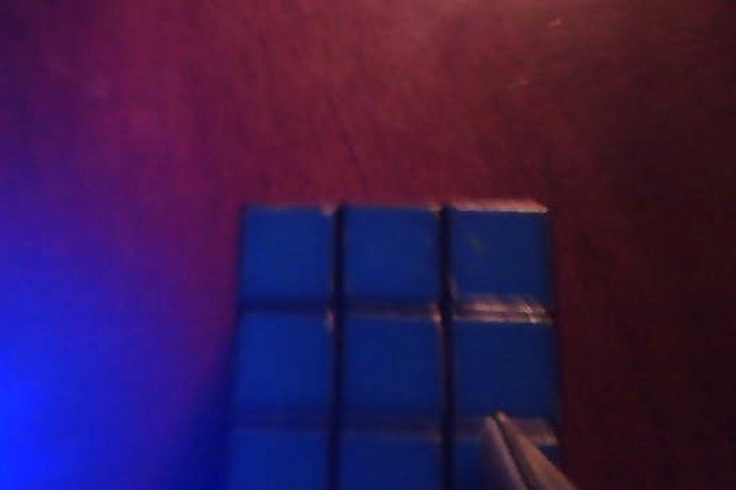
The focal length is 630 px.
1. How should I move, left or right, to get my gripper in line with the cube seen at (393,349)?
right
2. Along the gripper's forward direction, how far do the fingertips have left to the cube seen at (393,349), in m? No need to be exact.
0.02 m
